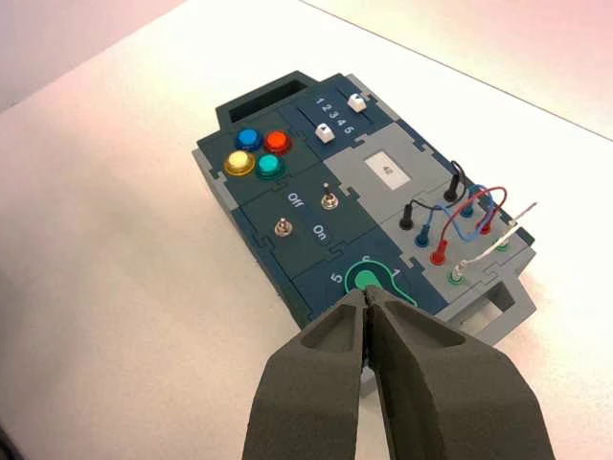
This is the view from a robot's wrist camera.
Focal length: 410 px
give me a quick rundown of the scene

A modular control board with carry handles sits on a pale tabletop, fitted with push buttons, sliders, toggle switches, a dial and plug-in cables. Two dark gripper fingers reach in from the bottom, over the dial end of the board.

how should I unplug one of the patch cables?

Grip it by the plug body and pull straight out, not by the wire.

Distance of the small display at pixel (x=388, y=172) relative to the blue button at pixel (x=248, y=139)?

As the crow flies, the blue button at pixel (x=248, y=139) to the small display at pixel (x=388, y=172) is 157 mm.

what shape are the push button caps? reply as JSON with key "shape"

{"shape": "round"}

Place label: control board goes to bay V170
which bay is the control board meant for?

Bay V170

